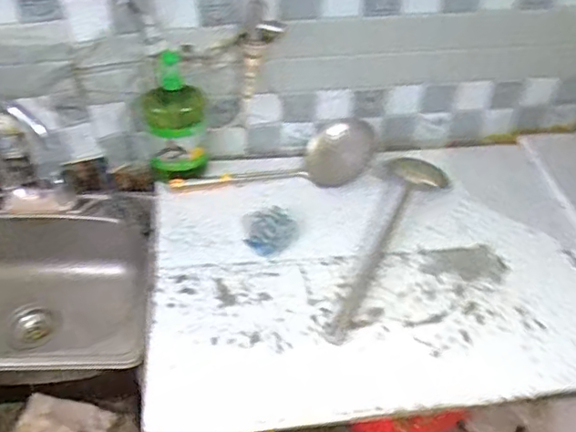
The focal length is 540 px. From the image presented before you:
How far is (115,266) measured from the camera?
1208 mm

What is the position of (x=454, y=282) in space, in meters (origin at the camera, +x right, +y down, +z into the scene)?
(0.297, 0.120, 0.964)

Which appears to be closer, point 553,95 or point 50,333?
point 50,333

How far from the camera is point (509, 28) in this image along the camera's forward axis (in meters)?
1.106

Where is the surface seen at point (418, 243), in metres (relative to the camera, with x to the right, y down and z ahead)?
(0.249, 0.053, 1.029)

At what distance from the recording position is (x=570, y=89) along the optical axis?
1.237m

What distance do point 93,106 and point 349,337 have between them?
643 mm

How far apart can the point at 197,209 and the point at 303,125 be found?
11.87 inches

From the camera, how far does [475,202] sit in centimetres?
112.0

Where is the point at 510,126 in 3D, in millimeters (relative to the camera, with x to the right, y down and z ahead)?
(521, -210, 1264)

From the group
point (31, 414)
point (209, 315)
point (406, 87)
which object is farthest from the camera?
point (406, 87)

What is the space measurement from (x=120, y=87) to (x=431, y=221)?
2.150ft

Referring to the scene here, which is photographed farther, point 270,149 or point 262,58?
point 270,149

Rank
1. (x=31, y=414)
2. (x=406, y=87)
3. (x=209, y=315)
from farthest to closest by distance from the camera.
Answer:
1. (x=406, y=87)
2. (x=31, y=414)
3. (x=209, y=315)

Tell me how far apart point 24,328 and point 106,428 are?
0.265 m

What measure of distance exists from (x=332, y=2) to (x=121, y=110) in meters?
0.454

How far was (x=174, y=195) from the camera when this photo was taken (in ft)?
3.508

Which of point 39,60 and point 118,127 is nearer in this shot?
point 39,60

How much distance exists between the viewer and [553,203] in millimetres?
1106

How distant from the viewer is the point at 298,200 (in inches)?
42.63

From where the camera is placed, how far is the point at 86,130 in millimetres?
1057

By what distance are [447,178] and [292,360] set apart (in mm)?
535

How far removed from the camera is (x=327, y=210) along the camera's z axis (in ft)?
3.523
